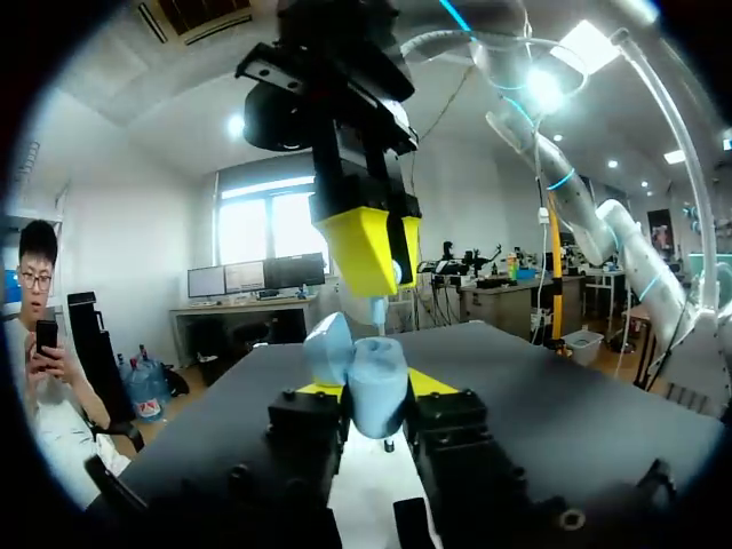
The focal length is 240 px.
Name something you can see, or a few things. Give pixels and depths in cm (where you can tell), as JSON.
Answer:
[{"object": "small pale earbud", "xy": [376, 311], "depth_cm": 11.5}, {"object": "case", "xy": [376, 376]}]

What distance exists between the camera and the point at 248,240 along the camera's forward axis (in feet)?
8.900

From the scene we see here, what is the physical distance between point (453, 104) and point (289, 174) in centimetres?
209.8

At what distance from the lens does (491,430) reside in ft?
0.690

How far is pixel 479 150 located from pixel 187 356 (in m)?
4.542

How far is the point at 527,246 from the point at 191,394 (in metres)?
4.192

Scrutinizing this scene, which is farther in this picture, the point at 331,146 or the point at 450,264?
the point at 450,264

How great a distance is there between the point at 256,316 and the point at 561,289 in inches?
98.83

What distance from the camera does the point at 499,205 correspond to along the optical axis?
2.763m

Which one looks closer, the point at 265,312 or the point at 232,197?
the point at 265,312

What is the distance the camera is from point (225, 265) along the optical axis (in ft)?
7.382

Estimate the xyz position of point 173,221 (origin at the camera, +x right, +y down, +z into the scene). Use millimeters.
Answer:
(-2372, -679, 1997)

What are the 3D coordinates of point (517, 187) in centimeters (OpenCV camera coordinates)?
(196.7, -129.3, 276.8)

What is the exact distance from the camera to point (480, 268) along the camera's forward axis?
69.62 inches

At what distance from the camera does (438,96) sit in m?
1.855

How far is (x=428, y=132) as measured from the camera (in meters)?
2.494

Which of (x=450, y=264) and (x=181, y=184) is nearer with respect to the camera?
(x=450, y=264)

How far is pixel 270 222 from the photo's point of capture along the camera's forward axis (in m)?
2.742
